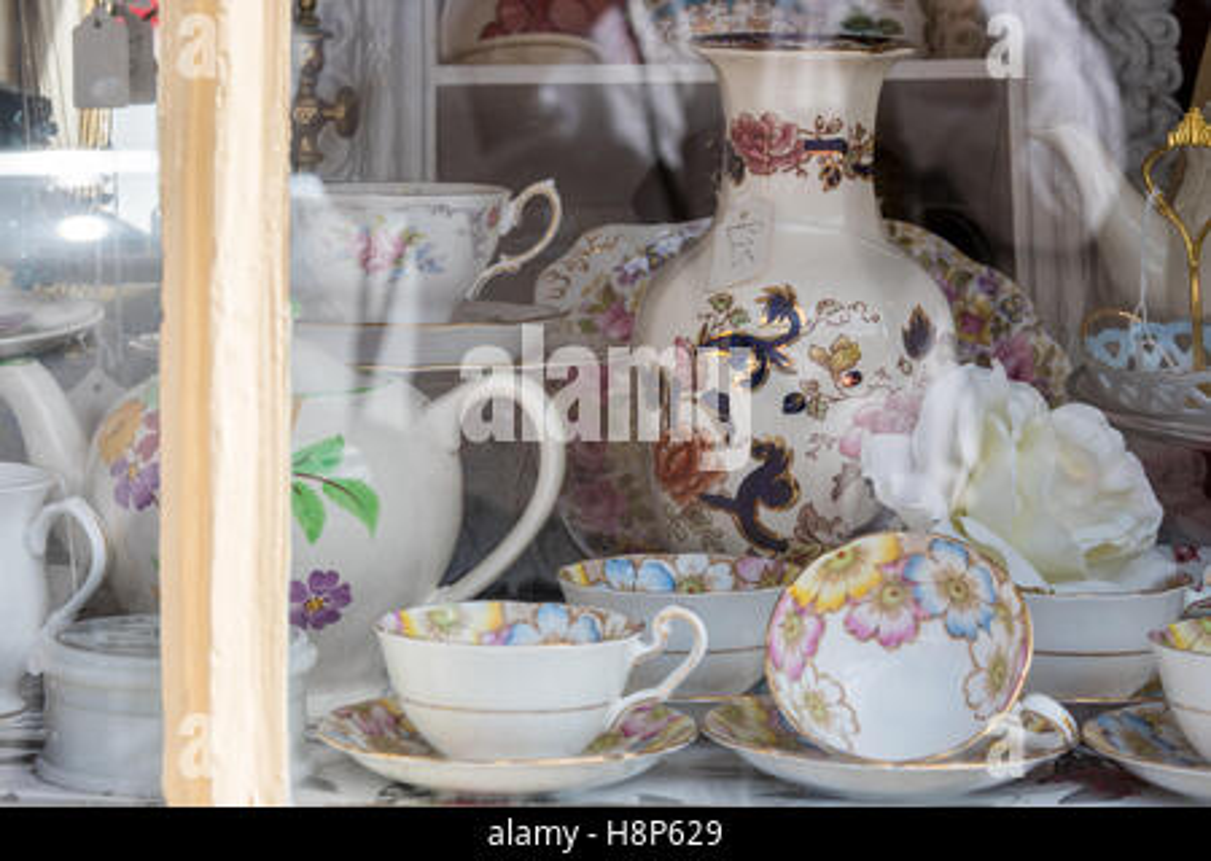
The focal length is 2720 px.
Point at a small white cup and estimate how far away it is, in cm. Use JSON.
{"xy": [523, 674], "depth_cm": 100.2}
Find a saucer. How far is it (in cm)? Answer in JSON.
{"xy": [504, 776], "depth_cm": 100.8}
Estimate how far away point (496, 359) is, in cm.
109.3
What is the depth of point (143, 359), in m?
1.03
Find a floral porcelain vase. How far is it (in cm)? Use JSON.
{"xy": [792, 305], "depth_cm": 110.8}
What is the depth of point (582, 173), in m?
1.12
